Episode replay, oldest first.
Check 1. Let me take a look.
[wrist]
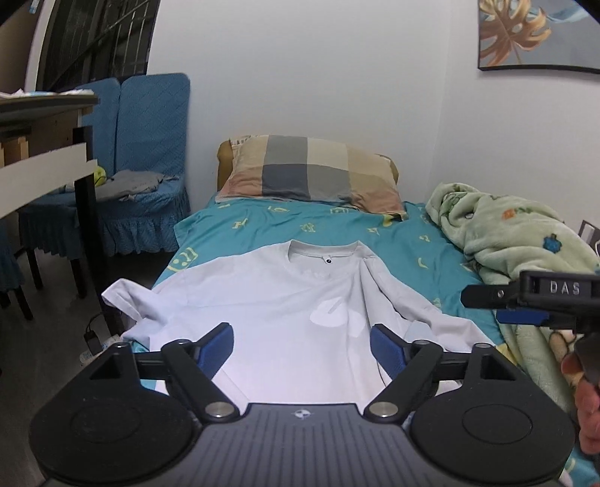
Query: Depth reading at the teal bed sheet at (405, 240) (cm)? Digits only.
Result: 84.4
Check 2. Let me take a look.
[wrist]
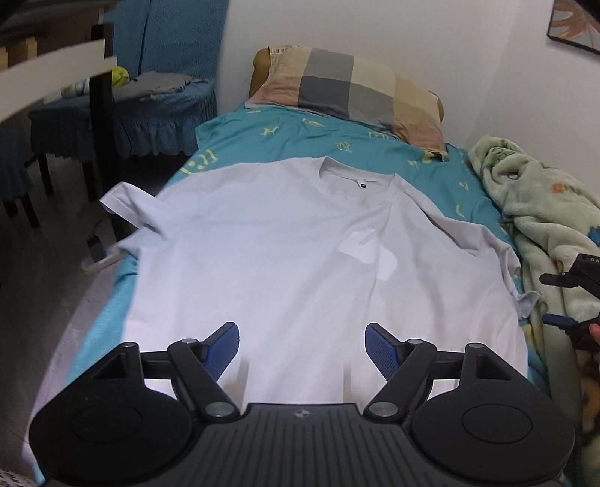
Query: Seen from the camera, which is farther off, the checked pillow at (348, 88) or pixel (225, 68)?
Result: pixel (225, 68)
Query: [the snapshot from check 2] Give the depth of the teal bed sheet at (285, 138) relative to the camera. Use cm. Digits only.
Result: 63.0
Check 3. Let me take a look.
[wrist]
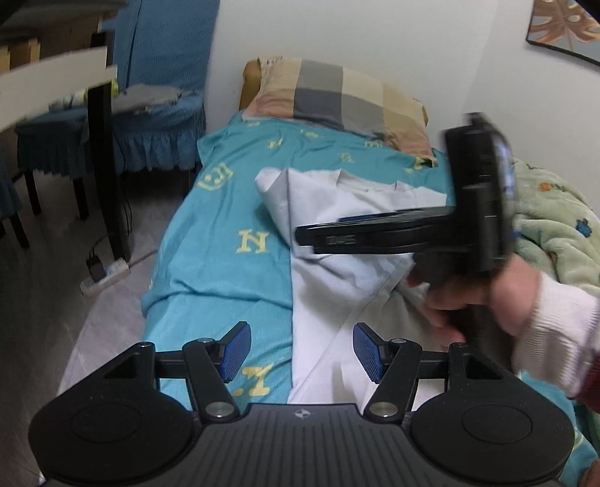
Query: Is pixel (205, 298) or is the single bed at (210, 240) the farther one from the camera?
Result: single bed at (210, 240)
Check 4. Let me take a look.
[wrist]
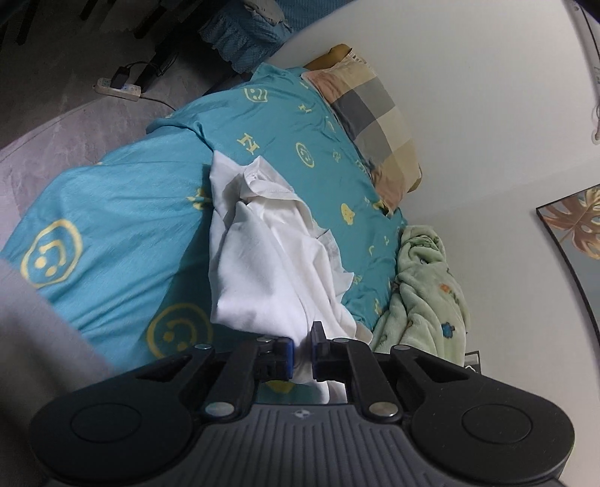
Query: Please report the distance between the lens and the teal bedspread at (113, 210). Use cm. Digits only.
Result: 26.0
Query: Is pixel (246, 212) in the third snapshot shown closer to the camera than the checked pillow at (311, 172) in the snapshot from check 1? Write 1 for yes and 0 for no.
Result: 1
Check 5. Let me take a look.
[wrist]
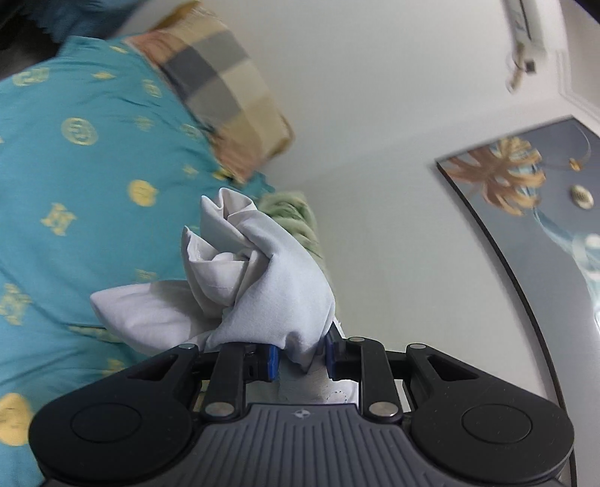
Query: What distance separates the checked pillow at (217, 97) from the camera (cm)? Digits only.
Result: 89.3
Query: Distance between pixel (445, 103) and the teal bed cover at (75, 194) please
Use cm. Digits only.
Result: 166.9
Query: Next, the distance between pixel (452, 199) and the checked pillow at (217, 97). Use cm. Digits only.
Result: 103.6
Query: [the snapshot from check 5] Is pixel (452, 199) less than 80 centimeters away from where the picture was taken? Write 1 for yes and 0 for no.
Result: 0
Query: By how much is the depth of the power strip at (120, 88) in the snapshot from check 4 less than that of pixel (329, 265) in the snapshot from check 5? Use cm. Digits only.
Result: 50.2
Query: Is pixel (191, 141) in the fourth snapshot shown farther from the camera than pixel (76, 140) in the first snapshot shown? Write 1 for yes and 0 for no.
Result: 0
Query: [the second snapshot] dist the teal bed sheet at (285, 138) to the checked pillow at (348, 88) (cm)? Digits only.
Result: 46.2
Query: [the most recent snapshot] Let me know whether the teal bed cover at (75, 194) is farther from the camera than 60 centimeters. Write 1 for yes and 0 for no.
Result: 0
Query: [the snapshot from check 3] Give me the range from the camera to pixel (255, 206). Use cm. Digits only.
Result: 44.4
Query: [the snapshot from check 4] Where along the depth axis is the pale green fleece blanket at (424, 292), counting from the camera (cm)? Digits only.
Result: 82.3
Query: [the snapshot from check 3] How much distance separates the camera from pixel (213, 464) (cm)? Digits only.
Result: 4.1
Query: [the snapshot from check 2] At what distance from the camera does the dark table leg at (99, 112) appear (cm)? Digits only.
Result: 51.4
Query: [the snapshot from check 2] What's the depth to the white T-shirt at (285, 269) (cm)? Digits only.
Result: 31.1
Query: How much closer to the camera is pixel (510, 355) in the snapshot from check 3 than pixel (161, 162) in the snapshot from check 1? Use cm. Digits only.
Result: 104.1
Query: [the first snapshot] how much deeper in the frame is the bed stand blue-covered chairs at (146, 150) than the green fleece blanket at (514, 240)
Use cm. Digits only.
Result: 63.9
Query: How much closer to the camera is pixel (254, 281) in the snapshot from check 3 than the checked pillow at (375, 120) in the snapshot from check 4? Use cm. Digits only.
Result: 80.3
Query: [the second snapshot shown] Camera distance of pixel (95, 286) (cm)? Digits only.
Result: 71.0
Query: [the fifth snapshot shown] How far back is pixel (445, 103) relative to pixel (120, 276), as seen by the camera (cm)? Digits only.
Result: 79.8
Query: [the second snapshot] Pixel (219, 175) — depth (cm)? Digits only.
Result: 43.4
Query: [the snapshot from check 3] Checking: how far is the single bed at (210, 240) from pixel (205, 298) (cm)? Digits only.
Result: 9.9
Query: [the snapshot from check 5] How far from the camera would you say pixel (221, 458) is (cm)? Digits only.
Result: 4.4
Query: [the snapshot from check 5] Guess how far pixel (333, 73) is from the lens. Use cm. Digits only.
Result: 114.3
